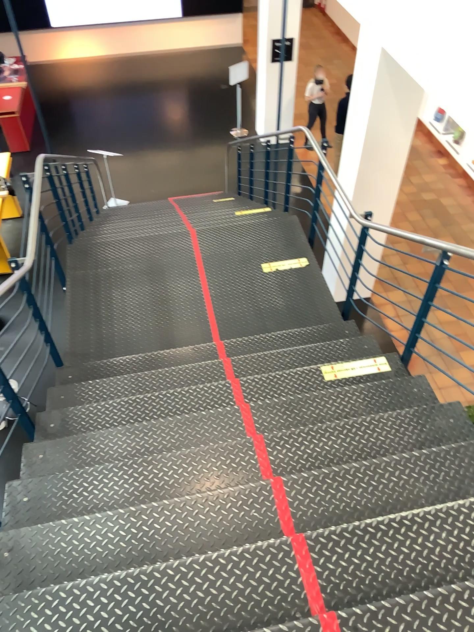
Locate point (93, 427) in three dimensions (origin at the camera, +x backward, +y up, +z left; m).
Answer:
(-2.81, -0.63, 0.76)

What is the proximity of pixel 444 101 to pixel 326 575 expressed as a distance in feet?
11.8

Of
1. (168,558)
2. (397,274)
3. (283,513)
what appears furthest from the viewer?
(397,274)

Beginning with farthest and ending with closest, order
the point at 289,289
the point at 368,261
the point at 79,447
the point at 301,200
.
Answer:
the point at 301,200 > the point at 289,289 > the point at 368,261 > the point at 79,447

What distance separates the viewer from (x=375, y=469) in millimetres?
2199

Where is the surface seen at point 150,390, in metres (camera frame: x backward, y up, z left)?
(-3.19, -0.49, 0.52)

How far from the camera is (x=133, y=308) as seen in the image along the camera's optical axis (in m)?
4.20

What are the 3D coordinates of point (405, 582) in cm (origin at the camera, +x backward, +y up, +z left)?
(-166, -87, -54)

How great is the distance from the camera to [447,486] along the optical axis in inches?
80.2

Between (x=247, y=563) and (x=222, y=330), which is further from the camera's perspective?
(x=222, y=330)

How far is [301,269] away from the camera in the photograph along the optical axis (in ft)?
14.7

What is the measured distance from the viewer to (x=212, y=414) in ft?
9.13

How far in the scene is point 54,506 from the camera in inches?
84.6

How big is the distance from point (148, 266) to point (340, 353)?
195 cm

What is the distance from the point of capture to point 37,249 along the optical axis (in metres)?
3.51

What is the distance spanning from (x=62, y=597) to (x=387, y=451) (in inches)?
55.6

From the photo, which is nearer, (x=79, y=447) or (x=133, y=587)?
(x=133, y=587)

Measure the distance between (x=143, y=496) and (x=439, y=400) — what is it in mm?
1572

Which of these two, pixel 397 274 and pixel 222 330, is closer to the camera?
pixel 397 274

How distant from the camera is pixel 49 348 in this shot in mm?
3527

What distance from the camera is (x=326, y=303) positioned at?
4.19m

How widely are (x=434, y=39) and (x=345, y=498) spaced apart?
3.47 metres

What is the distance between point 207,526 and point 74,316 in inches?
102
